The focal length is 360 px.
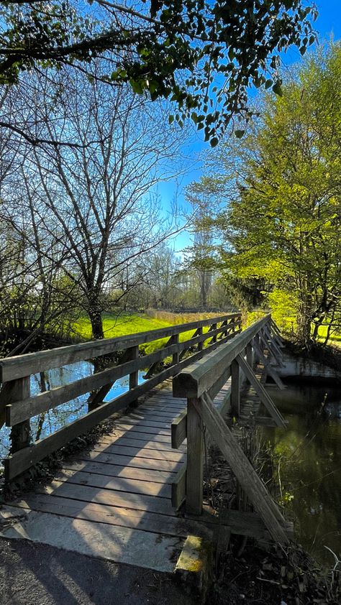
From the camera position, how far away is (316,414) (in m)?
9.62

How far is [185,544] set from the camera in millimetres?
2061

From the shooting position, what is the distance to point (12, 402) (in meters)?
2.74

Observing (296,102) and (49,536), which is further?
(296,102)

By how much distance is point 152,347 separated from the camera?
1520cm

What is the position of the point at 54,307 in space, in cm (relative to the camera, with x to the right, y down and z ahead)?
(-169, 7, 527)

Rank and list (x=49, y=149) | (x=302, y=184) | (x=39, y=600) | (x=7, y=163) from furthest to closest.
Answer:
1. (x=302, y=184)
2. (x=49, y=149)
3. (x=7, y=163)
4. (x=39, y=600)

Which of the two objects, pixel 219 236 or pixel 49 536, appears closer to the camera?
pixel 49 536

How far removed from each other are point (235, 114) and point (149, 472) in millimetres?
3552

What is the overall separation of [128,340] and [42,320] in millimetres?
1457

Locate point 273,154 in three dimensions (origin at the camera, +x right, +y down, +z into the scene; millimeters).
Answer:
(3670, -5281, 12883)

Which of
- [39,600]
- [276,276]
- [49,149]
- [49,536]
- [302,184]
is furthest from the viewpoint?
[276,276]

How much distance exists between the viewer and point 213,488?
2.94 metres

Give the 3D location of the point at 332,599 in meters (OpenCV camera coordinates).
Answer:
(0.92, 1.68, 2.05)

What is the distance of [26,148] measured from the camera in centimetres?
480

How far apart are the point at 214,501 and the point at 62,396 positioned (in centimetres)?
153

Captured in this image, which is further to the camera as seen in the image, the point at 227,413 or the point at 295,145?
the point at 295,145

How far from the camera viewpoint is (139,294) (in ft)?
28.2

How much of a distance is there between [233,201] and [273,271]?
400cm

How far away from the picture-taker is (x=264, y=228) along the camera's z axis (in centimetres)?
1220

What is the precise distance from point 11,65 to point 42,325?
298 cm

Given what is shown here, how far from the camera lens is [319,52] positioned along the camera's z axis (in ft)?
40.2

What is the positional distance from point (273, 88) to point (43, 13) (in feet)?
8.14
